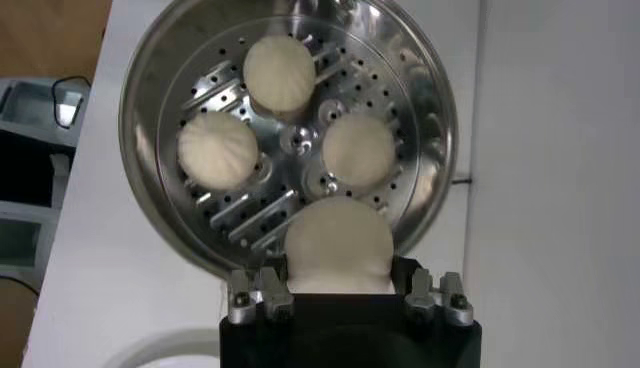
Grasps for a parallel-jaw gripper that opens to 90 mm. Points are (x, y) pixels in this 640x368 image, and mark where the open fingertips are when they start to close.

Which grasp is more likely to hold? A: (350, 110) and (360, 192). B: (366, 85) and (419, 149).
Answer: A

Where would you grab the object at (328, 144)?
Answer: [[327, 120], [385, 182]]

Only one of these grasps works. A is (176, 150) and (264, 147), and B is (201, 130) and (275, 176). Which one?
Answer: A

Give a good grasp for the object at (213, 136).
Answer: [[204, 193], [238, 113]]

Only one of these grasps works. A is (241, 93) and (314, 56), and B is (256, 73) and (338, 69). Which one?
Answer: A

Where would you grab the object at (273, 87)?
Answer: [[236, 79], [322, 78]]

